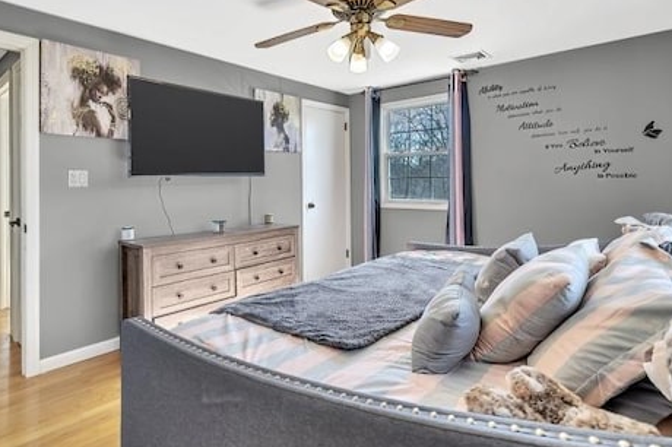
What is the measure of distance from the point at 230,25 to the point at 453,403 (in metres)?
2.79

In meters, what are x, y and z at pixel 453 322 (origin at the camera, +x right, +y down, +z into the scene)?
(0.33, 0.28, 1.24)

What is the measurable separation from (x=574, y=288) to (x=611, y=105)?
298 cm

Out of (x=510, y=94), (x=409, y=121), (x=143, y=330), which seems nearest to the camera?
(x=143, y=330)

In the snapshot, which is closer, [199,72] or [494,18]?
[494,18]

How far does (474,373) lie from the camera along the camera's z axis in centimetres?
129

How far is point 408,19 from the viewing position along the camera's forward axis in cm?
218

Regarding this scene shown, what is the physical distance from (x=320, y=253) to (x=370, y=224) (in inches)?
26.9

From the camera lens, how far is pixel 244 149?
3.82m

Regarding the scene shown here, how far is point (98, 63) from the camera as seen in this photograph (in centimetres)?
293

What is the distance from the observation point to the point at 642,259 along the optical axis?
4.75 ft

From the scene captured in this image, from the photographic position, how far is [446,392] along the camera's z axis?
1.18m

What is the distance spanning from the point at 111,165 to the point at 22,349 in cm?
135

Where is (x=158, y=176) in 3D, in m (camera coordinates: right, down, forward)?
(-1.35, -0.36, 3.17)

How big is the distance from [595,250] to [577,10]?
6.05ft

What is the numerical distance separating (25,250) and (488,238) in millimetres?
3842

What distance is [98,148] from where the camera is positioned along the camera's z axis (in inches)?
118

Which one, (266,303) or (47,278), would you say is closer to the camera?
(266,303)

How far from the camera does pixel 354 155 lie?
5.29 m

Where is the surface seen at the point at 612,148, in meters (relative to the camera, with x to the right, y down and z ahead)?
(2.25, -0.62, 3.56)

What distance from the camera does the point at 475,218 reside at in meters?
4.32

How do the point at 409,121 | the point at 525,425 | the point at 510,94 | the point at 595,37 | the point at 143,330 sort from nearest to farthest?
the point at 525,425
the point at 143,330
the point at 595,37
the point at 510,94
the point at 409,121

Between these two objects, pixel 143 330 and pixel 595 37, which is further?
pixel 595 37
